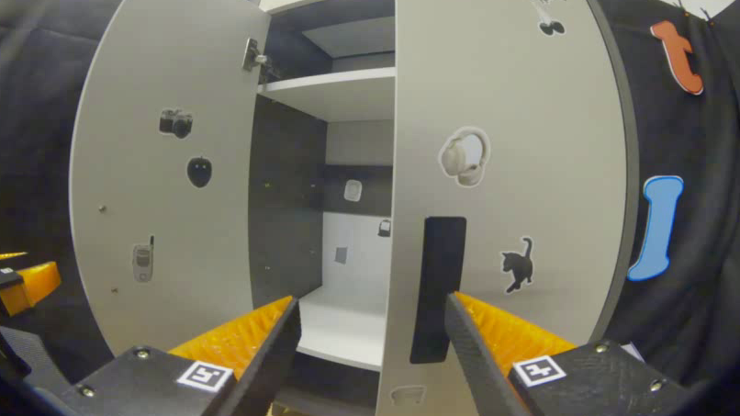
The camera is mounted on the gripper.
<question>How far apart, point to point, are the spot at pixel 321,193 and the spot at pixel 268,272 (cm)? Just the number.</question>
<answer>25.7</answer>
<question>Depth to the spot at pixel 268,272, please. Give it in cm. Just the number.</question>
<answer>49.6</answer>
<question>Camera distance of the spot at pixel 372,12 (cm)? Just the number.</question>
<answer>37.4</answer>
<question>Guess how far the spot at pixel 289,151 is from the lens. Give it in cm. Just the number.</question>
<answer>52.2</answer>
<question>How far back from the lens is the spot at pixel 321,193 (cm)? Just the number.</question>
<answer>67.3</answer>
<question>please estimate depth for the spot at pixel 172,239
Give it in cm. Just the number.</question>
<answer>28.4</answer>
<question>Looking at this photo, what's the depth of the spot at pixel 253,148 (cm)? Just the number.</question>
<answer>42.4</answer>
